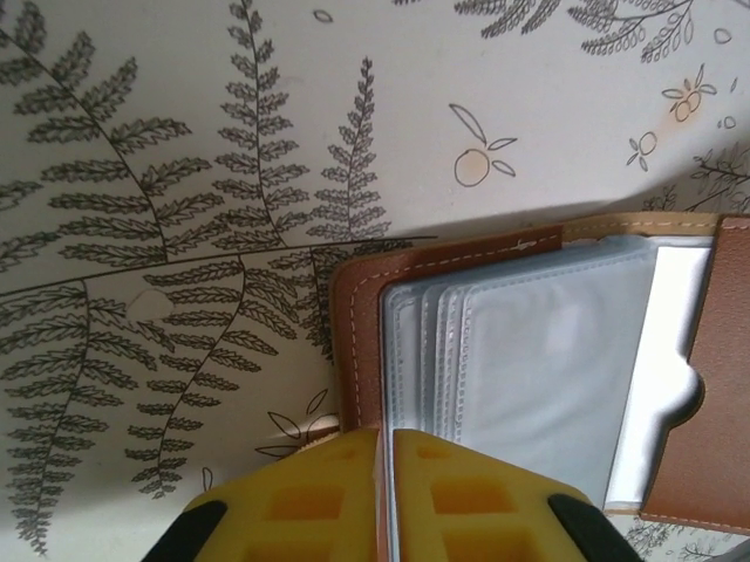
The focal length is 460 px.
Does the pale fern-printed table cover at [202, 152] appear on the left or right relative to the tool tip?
left
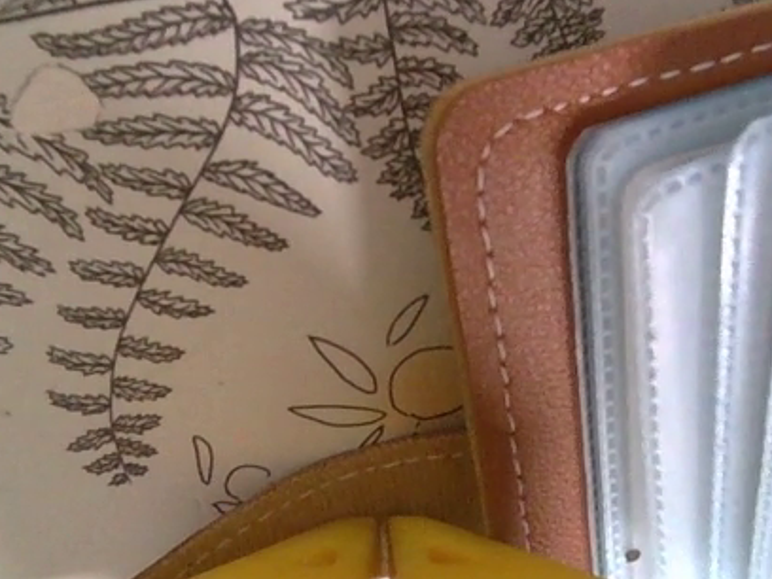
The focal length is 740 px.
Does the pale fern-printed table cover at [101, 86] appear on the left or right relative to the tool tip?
left
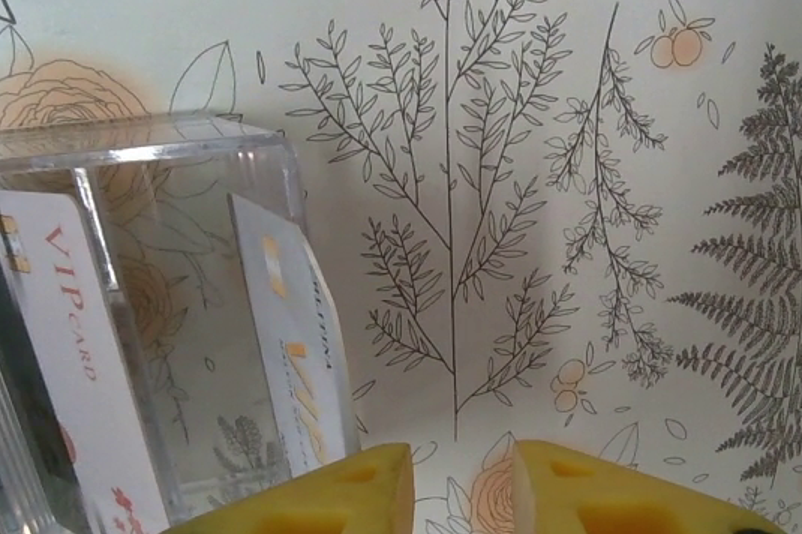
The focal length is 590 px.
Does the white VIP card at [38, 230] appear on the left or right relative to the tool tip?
left
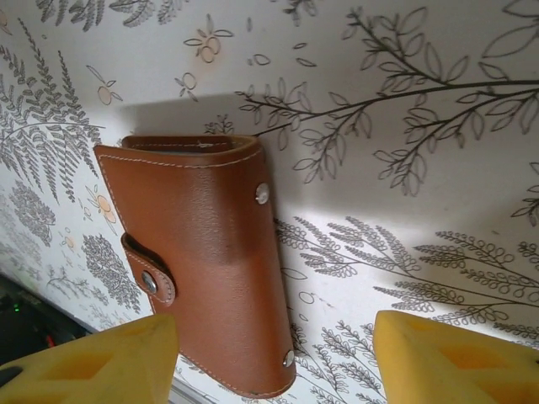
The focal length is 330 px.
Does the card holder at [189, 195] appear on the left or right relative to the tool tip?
left
